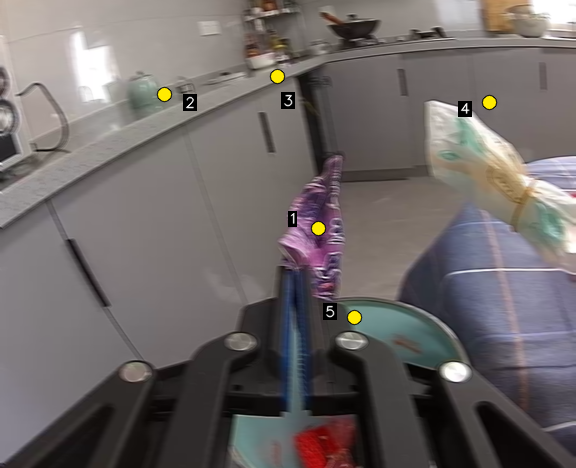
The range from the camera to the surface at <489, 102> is 1486 millimetres.
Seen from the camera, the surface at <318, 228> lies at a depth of 150 millimetres.
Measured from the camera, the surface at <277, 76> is 1173 millimetres away.
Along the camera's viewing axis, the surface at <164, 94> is 1328 millimetres out.
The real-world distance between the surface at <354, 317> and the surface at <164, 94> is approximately 1350 millimetres.
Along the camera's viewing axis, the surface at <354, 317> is 361 millimetres out.
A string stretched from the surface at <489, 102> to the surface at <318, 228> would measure 1859 millimetres.
